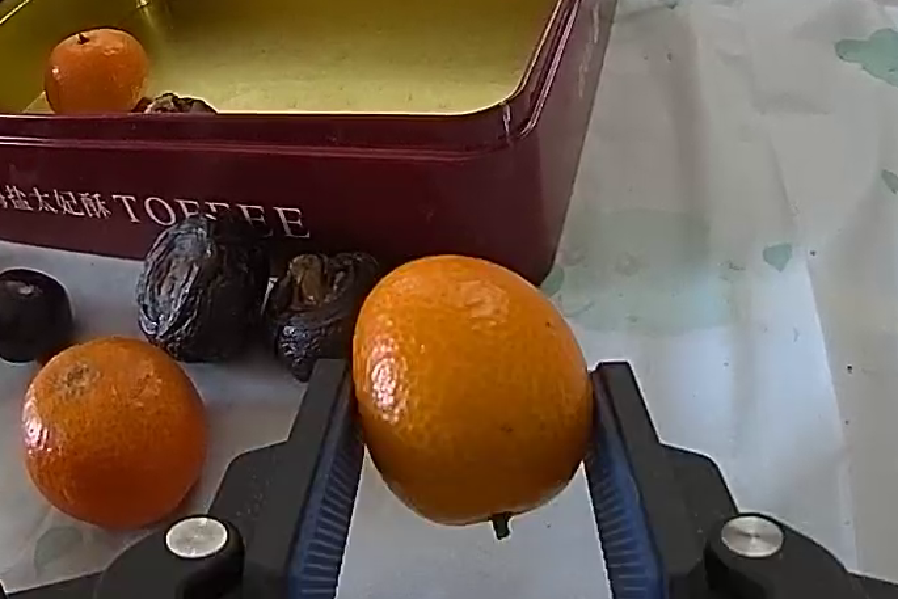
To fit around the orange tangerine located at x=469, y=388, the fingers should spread 1.3 inches.
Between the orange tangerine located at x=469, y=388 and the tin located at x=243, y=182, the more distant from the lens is the tin.
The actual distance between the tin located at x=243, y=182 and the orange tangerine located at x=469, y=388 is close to 4.2 inches.
